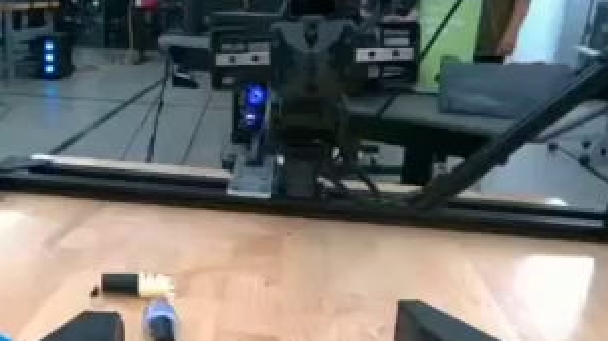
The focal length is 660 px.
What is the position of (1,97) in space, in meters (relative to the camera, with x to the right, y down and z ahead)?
(-2.417, -0.589, 4.956)

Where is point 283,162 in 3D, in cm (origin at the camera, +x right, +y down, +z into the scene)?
(-2.6, -0.9, 77.0)

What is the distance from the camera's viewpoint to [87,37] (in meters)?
5.11

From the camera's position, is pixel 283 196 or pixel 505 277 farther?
pixel 283 196

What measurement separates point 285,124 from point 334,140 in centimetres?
5.9

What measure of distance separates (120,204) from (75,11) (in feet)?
15.66

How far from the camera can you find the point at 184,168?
0.88 m

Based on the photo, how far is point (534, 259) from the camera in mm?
701

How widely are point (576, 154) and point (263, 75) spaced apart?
3.14 meters

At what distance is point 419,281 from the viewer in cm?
61.8

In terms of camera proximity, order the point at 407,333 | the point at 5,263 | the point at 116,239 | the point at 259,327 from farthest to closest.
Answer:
the point at 116,239, the point at 5,263, the point at 259,327, the point at 407,333

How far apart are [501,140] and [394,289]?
24.6 cm

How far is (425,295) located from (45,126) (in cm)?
427.1

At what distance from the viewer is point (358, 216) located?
76.0 centimetres

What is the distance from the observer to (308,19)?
0.60m

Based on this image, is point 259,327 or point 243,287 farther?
point 243,287

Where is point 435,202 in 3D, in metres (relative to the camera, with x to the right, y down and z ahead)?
(0.144, 0.038, 0.771)

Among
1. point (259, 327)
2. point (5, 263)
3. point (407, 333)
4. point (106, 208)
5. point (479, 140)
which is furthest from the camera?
point (479, 140)

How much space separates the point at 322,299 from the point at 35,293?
239 mm

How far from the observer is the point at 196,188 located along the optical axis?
0.77 meters

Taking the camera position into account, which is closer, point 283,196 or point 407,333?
point 407,333

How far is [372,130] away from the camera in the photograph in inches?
43.76

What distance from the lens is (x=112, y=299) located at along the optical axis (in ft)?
1.68
